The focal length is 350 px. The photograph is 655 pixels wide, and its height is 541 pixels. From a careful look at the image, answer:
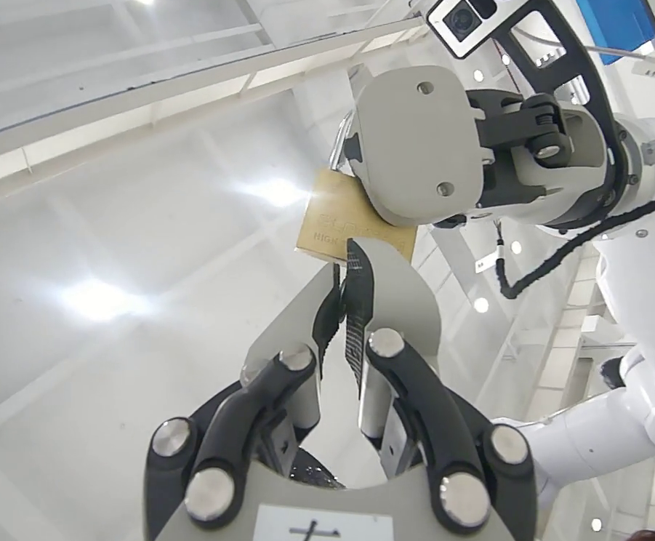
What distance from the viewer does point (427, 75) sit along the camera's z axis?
5.19 inches

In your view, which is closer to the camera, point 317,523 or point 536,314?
point 317,523

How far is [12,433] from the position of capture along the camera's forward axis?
1951mm

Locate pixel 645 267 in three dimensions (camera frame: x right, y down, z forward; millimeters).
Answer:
(266, -3, 282)

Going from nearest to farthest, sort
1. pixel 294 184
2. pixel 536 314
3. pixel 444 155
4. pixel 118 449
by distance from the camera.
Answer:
pixel 444 155 < pixel 118 449 < pixel 294 184 < pixel 536 314

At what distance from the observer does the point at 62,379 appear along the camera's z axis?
83.84 inches

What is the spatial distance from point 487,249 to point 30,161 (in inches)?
190.44

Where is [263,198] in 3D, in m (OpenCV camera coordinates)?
(-0.578, -0.682, 3.184)

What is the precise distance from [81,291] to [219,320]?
98.8 centimetres

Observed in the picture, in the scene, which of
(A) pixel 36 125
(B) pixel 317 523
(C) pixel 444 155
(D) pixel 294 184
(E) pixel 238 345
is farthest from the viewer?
(D) pixel 294 184

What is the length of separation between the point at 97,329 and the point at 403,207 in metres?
2.720

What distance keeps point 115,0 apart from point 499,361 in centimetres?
549.1

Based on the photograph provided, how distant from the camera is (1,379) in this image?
196.4cm

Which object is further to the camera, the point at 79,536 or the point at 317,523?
the point at 79,536

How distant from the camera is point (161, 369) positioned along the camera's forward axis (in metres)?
2.507

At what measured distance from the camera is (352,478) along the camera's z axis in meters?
3.049

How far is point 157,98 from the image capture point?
7.569 feet

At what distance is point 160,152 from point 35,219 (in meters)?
1.018

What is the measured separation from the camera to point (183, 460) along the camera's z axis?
7.2cm

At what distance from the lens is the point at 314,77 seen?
346.9 centimetres

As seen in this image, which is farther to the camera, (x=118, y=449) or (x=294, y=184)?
(x=294, y=184)

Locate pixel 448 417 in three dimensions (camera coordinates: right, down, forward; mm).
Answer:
(26, 31, 75)

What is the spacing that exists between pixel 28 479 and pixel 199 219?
2033 millimetres
